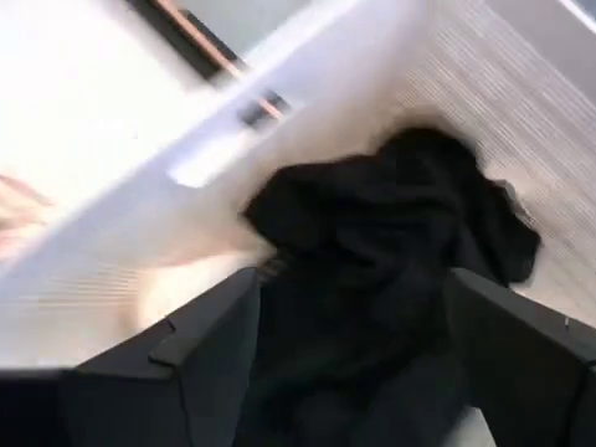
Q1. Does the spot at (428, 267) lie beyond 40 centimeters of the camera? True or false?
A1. false

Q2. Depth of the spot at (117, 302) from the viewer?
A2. 24.0 centimeters

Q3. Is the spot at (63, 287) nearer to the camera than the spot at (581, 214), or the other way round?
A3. the spot at (63, 287)

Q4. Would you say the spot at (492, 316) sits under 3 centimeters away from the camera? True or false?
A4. false

